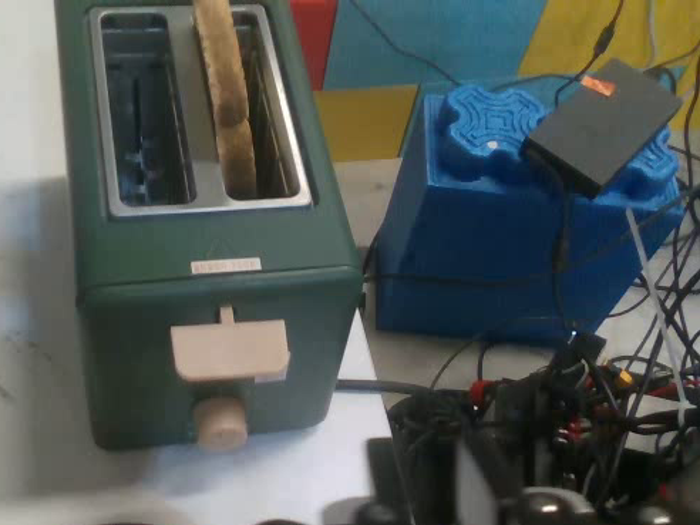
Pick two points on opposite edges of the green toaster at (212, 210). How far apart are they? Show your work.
True span: about 20.0 cm
Endpoints: (202, 60), (230, 447)
Apparent span = sqrt((230 - 202)^2 + (447 - 60)^2) = 388 px
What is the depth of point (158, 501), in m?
0.479
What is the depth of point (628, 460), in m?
0.734
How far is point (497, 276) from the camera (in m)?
1.107
